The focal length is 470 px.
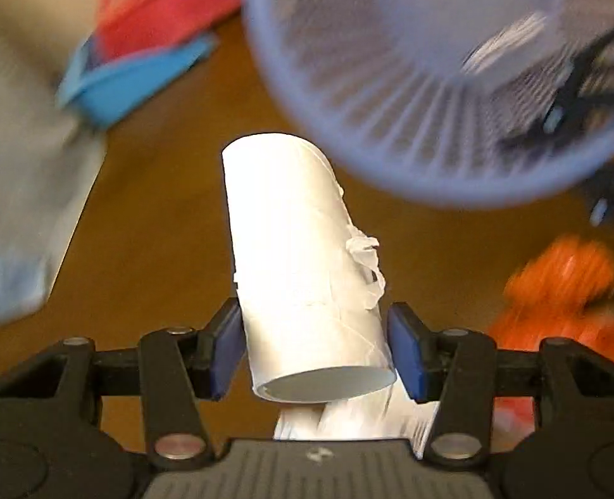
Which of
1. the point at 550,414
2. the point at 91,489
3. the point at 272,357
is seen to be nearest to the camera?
the point at 91,489

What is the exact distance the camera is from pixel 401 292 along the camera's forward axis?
32.6 centimetres

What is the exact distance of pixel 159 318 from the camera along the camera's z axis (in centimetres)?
43.3

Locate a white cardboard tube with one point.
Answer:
(304,262)

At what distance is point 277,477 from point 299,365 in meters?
0.07

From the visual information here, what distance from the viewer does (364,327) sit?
13.3cm

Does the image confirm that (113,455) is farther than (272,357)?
No

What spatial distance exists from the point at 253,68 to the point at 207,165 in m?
0.14

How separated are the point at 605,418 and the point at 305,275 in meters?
0.09

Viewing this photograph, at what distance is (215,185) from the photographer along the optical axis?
475mm

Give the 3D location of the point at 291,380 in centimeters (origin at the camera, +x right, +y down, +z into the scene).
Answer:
(-0.5, 3.7, 13.0)

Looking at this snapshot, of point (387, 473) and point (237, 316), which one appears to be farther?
point (237, 316)

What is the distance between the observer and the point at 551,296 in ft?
0.81

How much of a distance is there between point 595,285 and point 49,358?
0.898 ft

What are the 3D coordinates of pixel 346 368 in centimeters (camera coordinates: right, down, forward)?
(1.1, 3.3, 12.7)

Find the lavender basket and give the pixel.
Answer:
[465,3]

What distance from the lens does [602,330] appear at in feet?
0.72

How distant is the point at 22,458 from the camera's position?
5.6 cm

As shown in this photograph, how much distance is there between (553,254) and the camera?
0.835 feet
